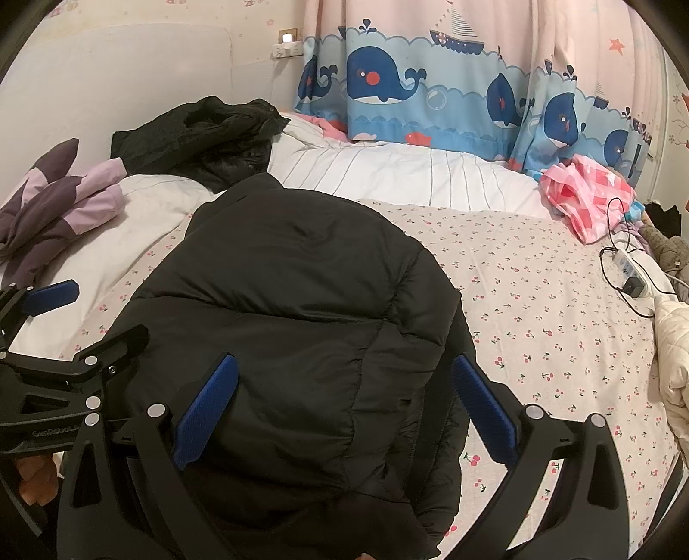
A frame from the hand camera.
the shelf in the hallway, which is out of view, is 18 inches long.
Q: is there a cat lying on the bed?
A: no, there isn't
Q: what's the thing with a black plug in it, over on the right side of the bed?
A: it's a white power strip with some cables around it.
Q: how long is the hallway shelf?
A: the hallway shelf is 18 inches long.
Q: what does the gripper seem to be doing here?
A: it looks like it's folding or handling a dark padded garment on a bed.
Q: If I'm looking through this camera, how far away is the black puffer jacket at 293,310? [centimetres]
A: Around 16.5cm.
